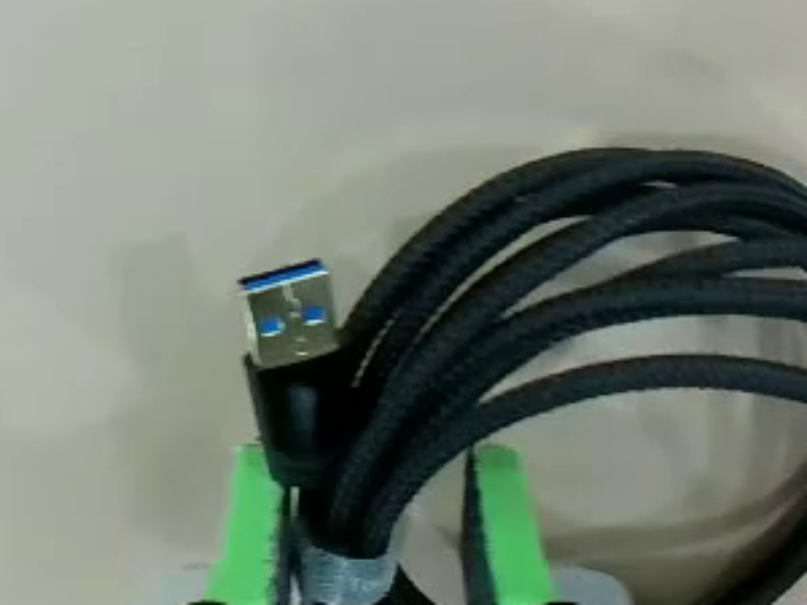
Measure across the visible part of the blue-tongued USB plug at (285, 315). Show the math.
True size: about 1.2 cm
Opposite edges: (247, 321), (335, 308)
Apparent size = sqrt((335 - 247)^2 + (321 - 308)^2) = 89 px
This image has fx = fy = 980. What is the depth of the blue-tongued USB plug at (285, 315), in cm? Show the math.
Distance = focal length * true size / apparent size = 980 * 1.2 / 89 = 13.2 cm
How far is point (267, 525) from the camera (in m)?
0.128
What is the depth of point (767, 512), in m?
0.179
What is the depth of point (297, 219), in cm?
16.9
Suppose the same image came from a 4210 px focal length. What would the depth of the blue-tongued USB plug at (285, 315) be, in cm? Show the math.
Distance = focal length * true size / apparent size = 4210 * 1.2 / 89 = 56.8 cm
